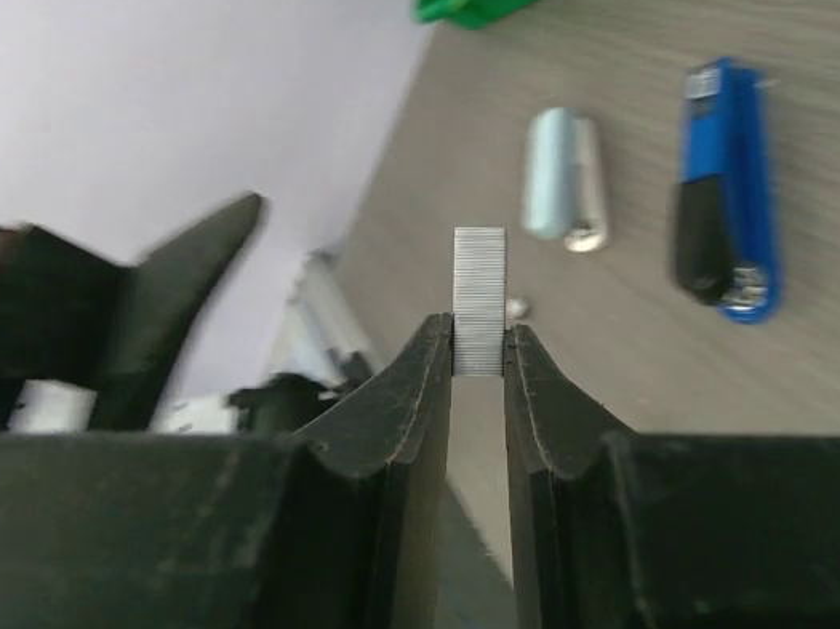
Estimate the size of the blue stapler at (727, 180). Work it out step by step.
Real size ~ 14.6 cm
Edge pixels: (727, 58), (727, 316)
Apparent size = 316 - 58 = 258 px
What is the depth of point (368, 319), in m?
0.684
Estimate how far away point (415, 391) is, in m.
0.098
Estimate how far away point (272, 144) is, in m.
0.742
